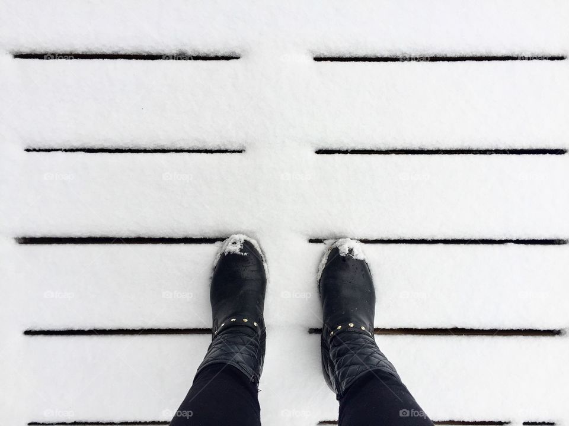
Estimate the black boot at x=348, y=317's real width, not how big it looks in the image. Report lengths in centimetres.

Approximately 8.7 cm.

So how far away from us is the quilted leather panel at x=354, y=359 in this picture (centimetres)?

It's 64.5 cm away.

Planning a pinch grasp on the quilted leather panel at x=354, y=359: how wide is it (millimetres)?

Somewhere near 86 mm.

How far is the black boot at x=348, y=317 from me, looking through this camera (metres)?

Approximately 0.703 m.

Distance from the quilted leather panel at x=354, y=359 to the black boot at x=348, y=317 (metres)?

0.078 m or so.

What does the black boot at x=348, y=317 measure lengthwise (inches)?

I'd put the black boot at x=348, y=317 at 10.6 in.

